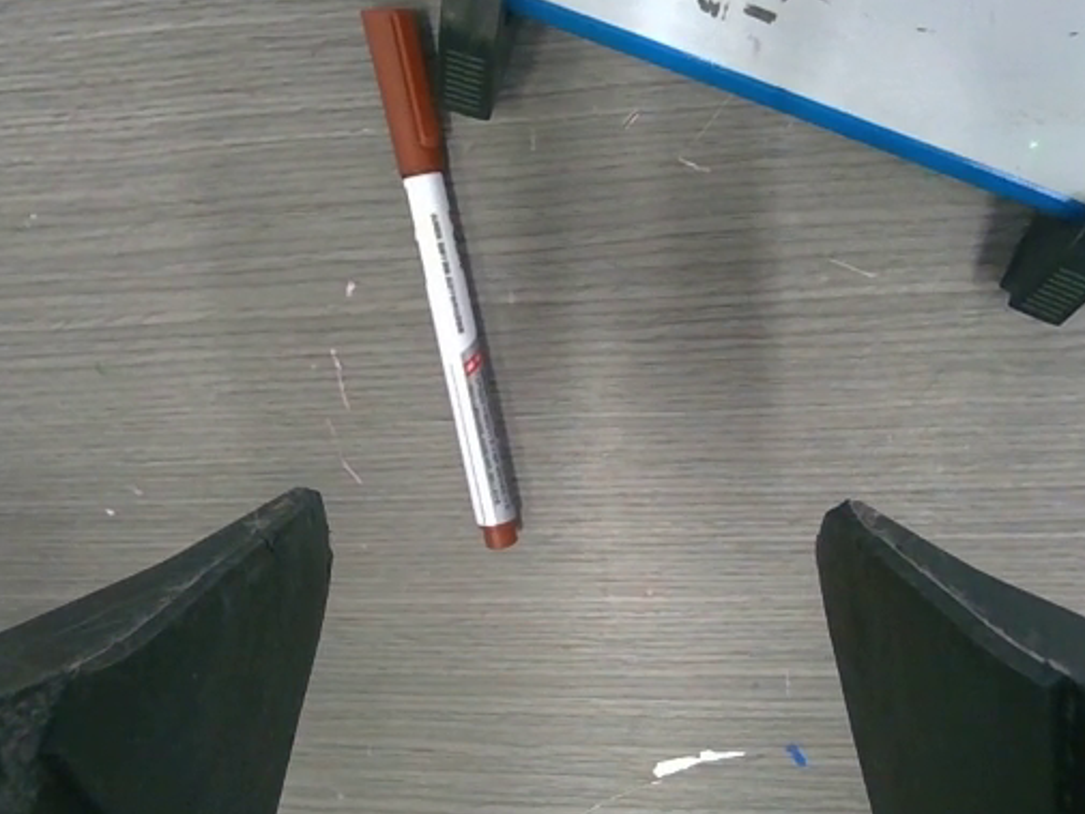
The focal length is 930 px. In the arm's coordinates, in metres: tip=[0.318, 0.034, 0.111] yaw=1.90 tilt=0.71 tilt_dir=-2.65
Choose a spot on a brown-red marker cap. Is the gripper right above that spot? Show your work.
Brown-red marker cap: pixel (389, 22)
Going straight down, the gripper lands at: (628, 411)
Gap right in the picture ~ -0.056 m
Gap up in the picture ~ 0.096 m
Picture right, in the arm's axes = (cos(yaw), sin(yaw)) = (cos(1.90), sin(1.90)) = (-0.323, 0.946)
Picture up, in the arm's axes = (-sin(yaw), cos(yaw)) = (-0.946, -0.323)
Move = gap right * picture right + gap up * picture up = -0.056 * (-0.323, 0.946) + 0.096 * (-0.946, -0.323) = (-0.073, -0.084) m
New position = tip + move = (0.318, 0.034) + (-0.073, -0.084) = (0.245, -0.050) m
Length of the move = sqrt((-0.073)**2 + (-0.084)**2) = 0.111 m
Lined up (within 0.02 m)? 0.111 >= 0.02, so no
